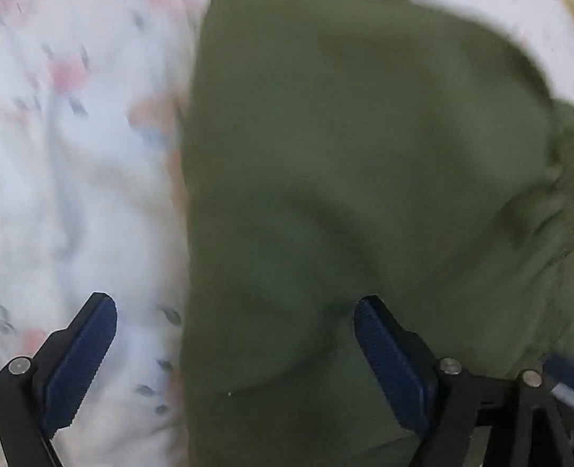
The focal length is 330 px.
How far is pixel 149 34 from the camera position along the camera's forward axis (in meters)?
0.125

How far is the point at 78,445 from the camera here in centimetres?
10.7

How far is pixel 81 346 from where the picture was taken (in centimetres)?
7.2

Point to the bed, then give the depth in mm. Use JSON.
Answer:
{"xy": [21, 135], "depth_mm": 104}

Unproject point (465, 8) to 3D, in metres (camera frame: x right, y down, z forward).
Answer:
(0.170, -0.190, 0.203)

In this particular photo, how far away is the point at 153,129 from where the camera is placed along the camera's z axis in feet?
0.403

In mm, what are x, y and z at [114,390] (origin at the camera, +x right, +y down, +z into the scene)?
(-71, 70, 114)

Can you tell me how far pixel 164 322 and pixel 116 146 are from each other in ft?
0.250

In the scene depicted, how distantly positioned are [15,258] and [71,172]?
0.046 m

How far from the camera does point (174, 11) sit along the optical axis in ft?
0.424

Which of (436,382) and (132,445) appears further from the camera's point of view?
(132,445)

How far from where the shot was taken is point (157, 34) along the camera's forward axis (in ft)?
0.413

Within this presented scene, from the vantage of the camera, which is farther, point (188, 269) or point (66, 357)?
point (188, 269)

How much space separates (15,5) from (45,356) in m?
0.191

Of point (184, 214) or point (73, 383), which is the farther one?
point (184, 214)

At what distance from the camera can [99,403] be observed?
0.112 metres

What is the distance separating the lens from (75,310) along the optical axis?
0.110 meters

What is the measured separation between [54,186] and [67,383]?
0.087 meters
